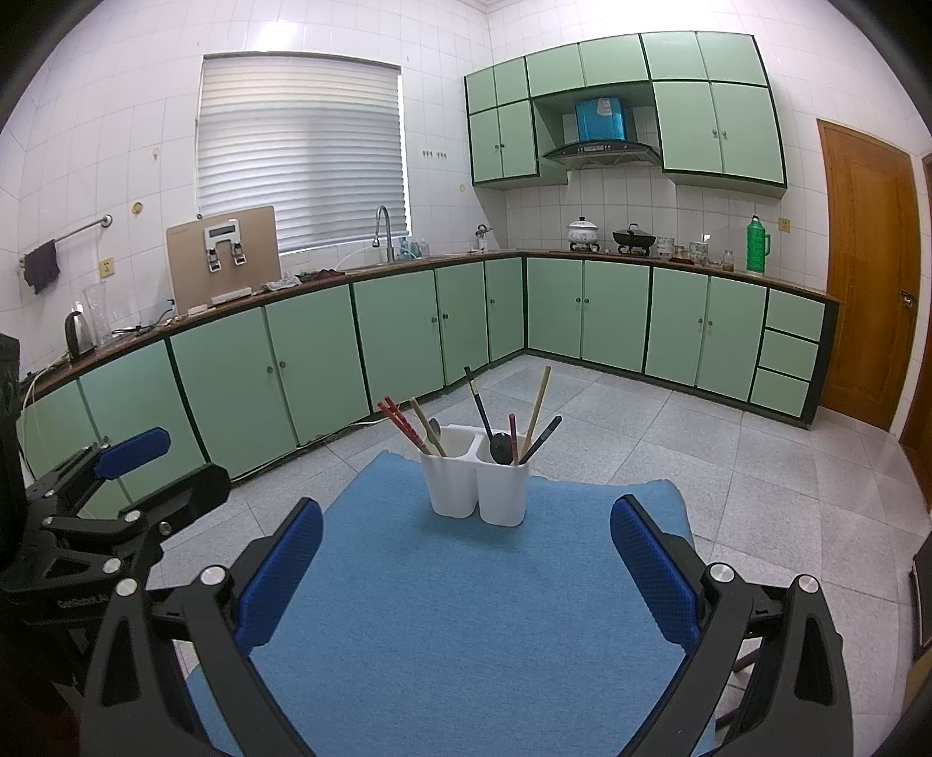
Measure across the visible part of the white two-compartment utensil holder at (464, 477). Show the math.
True size ≈ 14.4 cm
Edges: (422, 464), (527, 483)
Apparent size = sqrt((527 - 422)^2 + (483 - 464)^2) = 107 px
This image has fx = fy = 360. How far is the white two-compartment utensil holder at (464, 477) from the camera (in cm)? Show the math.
Depth = focal length * true size / apparent size = 360 * 14.4 / 107 = 48.4 cm
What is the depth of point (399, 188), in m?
2.163
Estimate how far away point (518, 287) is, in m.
2.488
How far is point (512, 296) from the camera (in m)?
2.461
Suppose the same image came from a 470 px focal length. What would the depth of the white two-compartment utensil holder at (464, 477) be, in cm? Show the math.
Depth = focal length * true size / apparent size = 470 * 14.4 / 107 = 63.3 cm
